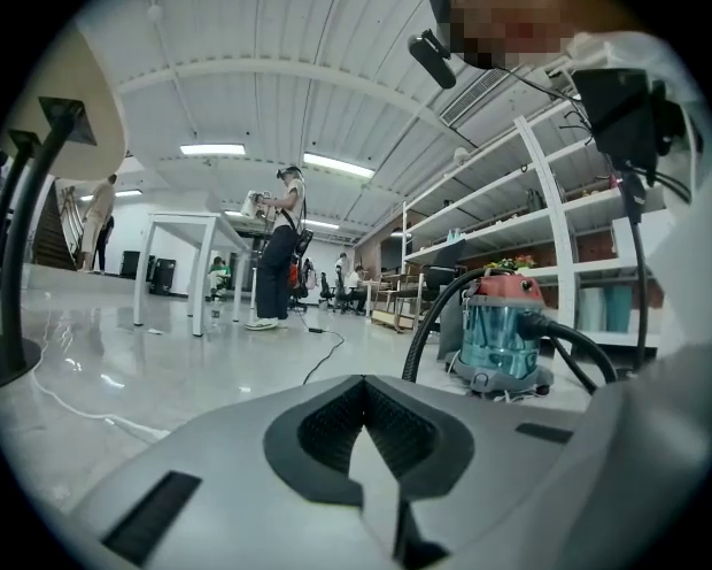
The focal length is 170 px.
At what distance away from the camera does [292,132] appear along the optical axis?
89.38 inches

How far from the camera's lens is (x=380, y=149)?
8.530ft

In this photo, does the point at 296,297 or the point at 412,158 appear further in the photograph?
the point at 296,297

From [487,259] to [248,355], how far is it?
8.204 ft

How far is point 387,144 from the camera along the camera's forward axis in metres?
2.455

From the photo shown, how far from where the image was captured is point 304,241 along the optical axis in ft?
5.126

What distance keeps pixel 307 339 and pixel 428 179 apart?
12.466 feet

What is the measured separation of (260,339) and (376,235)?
15.786 ft

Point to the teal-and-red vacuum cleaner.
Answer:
(502, 332)

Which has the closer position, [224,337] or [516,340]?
[516,340]

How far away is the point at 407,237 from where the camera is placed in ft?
9.172

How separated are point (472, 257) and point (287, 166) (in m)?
3.788

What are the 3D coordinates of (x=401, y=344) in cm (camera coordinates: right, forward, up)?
(35.8, 130.4, -46.9)

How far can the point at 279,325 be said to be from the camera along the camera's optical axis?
1.667 metres

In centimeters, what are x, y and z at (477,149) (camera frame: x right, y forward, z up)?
(170.9, 179.7, 194.7)

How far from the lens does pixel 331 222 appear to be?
5.365 m

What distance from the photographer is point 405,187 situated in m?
3.587

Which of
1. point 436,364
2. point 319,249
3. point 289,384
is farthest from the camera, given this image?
point 319,249
